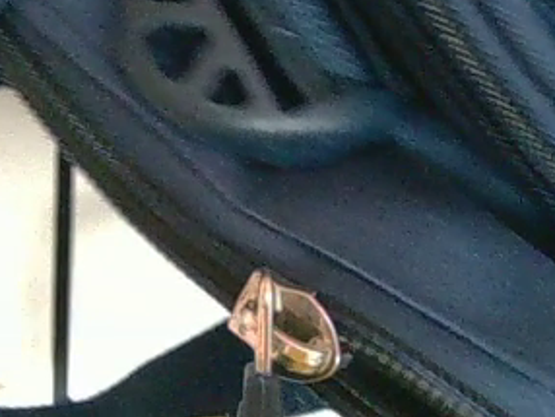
**camera to point <22, 280> distance pls
In mm, please. A rough figure will do. Format: JSON**
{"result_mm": 152}

**Between point <105, 241> and point <0, 32>, which is further from where the shot was taken? Format: JSON**
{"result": "point <105, 241>"}

**Find the depth of point <92, 377>. In mm, please. A rough figure will do. Format: JSON**
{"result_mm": 157}

**Give the depth of point <47, 377> relative to the camera. In mm, please. A rough figure will do. Format: JSON**
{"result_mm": 152}

**How far back from the lens is point <101, 359>? In mm, please. A rough figure will do. Format: JSON**
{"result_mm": 158}

**Less than 200 mm from the camera: is that where point <65, 163> is? Format: JSON**
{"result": true}

**dist point <65, 163> to point <101, 359>? In mm, please. A rough figure will do. Format: JSON**
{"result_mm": 42}

